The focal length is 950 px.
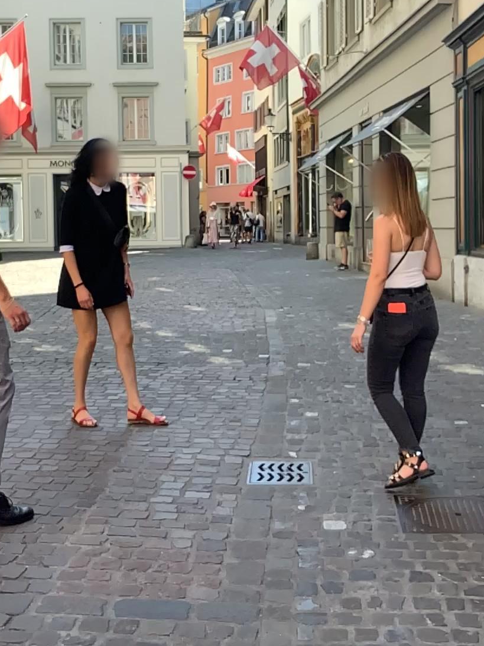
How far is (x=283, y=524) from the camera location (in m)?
4.02

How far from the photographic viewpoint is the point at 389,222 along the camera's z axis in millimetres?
4406

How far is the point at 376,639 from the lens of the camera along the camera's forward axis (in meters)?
2.98

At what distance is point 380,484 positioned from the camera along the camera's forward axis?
457 centimetres

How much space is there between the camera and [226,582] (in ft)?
11.2

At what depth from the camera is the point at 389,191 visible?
435cm

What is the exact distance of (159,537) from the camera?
3.83 m

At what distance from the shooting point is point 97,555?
11.9 ft
